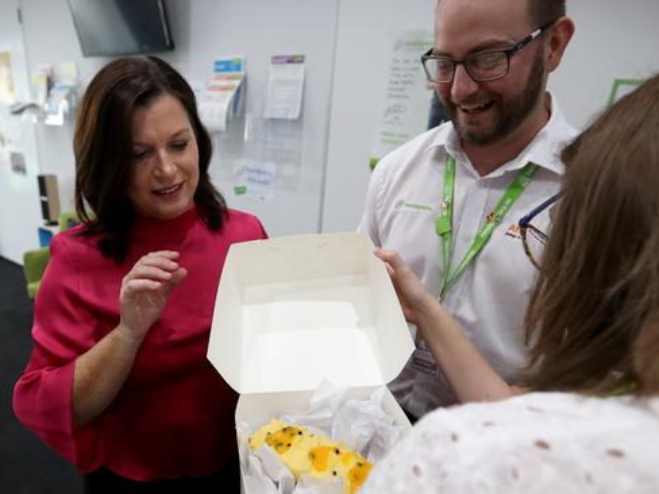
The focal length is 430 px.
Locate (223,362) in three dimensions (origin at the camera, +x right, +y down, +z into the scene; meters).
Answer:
(-0.19, 0.21, 0.80)

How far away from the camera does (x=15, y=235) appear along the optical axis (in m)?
4.74

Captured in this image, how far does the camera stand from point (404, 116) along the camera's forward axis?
179 centimetres

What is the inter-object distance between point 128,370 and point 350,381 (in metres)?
0.46

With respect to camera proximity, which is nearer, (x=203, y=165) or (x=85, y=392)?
(x=85, y=392)

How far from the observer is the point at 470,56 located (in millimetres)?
910

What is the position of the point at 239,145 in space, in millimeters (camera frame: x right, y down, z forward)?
(-497, -571, 2442)

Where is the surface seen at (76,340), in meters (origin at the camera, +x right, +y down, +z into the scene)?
(-0.54, 0.20, 0.96)

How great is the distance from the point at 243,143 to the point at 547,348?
2.17 m

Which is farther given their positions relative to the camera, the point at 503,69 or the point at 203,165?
the point at 203,165

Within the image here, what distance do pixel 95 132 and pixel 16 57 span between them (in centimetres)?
402

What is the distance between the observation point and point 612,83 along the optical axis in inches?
50.8

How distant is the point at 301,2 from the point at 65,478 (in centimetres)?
249

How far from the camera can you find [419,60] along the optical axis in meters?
1.69

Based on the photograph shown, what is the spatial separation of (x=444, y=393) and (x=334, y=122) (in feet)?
4.59

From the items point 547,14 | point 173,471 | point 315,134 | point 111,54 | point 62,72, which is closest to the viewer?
point 547,14

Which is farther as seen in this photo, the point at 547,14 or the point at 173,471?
the point at 173,471

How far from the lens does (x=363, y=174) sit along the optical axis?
1986 mm

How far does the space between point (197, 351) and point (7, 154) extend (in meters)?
4.56

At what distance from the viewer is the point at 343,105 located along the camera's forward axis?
6.53ft

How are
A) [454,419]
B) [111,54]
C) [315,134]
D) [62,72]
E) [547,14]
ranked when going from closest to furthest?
[454,419], [547,14], [315,134], [111,54], [62,72]

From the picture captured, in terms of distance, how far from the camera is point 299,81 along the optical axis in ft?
6.93

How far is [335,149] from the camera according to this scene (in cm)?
206
